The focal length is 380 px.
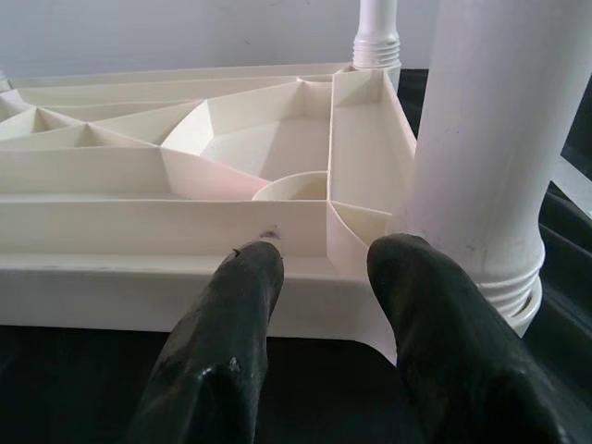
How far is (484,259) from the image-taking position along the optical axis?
0.105m

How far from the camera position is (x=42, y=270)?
138 mm

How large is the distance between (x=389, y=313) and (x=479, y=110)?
52 mm

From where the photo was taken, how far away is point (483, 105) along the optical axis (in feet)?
0.284

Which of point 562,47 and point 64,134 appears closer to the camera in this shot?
point 562,47

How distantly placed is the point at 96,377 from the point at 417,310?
0.428ft

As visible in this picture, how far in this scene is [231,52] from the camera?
1.680ft

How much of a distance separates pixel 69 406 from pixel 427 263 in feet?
0.448

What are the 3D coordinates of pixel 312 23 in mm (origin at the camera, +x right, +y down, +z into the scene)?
(21, -251, 484)

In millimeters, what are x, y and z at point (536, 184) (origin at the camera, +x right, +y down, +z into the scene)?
(62, -8, 95)

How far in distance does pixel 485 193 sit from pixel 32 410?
167mm

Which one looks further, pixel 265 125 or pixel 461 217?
pixel 265 125

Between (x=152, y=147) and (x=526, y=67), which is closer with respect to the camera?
(x=526, y=67)

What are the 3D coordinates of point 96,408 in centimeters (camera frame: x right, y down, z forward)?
(-7.2, 6.9, 13.4)

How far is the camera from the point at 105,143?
228mm

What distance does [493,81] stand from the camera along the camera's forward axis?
0.083m

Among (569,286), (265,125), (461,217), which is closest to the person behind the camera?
(461,217)

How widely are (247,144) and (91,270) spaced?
0.160 meters

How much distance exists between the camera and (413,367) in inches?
2.77

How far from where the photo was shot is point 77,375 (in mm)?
144

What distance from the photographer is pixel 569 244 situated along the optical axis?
0.660 ft

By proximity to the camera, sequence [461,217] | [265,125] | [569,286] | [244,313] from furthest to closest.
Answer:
[265,125] > [569,286] > [461,217] > [244,313]

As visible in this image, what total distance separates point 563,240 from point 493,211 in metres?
0.143
